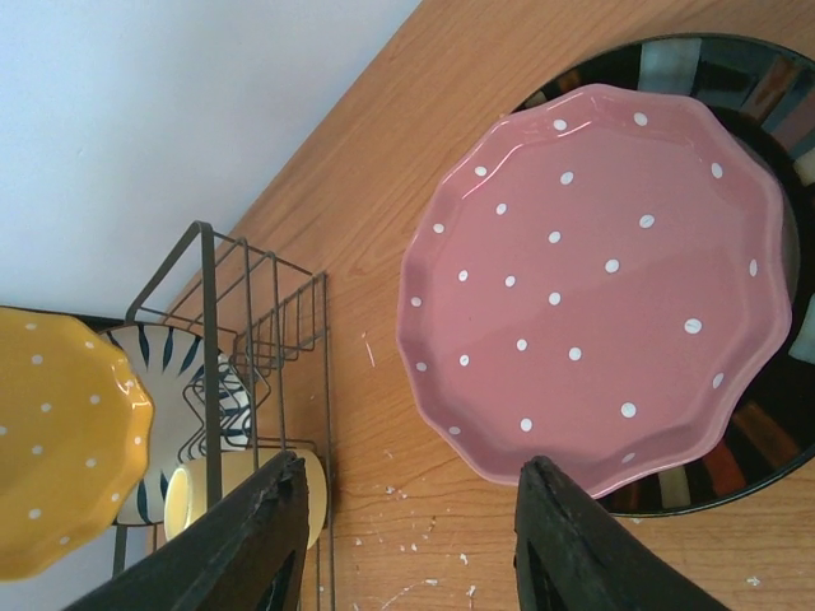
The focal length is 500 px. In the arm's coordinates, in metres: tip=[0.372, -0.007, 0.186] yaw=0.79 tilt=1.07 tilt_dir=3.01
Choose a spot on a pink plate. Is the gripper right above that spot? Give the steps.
Pink plate: pixel (595, 304)
Spot straight below the gripper: (691, 460)
Error right in the picture ≈ -0.036 m
Error up in the picture ≈ 0.070 m
Picture right, in the arm's axes = (cos(yaw), sin(yaw)) = (cos(0.79), sin(0.79)) = (0.704, 0.710)
Picture up, in the arm's axes = (-sin(yaw), cos(yaw)) = (-0.710, 0.704)
Move = error right × picture right + error up × picture up = -0.036 × (0.704, 0.710) + 0.070 × (-0.710, 0.704) = (-0.075, 0.024) m
New position = tip + move = (0.372, -0.007) + (-0.075, 0.024) = (0.297, 0.017) m
Length of the move = √((-0.075)² + 0.024²) = 0.079 m
Lined up (within 0.02 m)? 0.079 ≥ 0.02, so no
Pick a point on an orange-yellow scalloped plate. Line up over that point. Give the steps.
Orange-yellow scalloped plate: pixel (74, 406)
Spot straight below the gripper: (691, 460)
Error right in the picture ≈ -0.411 m
Error up in the picture ≈ 0.040 m
Picture right, in the arm's axes = (cos(yaw), sin(yaw)) = (cos(0.79), sin(0.79)) = (0.704, 0.710)
Picture up, in the arm's axes = (-sin(yaw), cos(yaw)) = (-0.710, 0.704)
Move = error right × picture right + error up × picture up = -0.411 × (0.704, 0.710) + 0.040 × (-0.710, 0.704) = (-0.318, -0.264) m
New position = tip + move = (0.372, -0.007) + (-0.318, -0.264) = (0.054, -0.271) m
Length of the move = √((-0.318)² + (-0.264)²) = 0.413 m
Lined up already (within 0.02 m)? 0.413 ≥ 0.02, so no
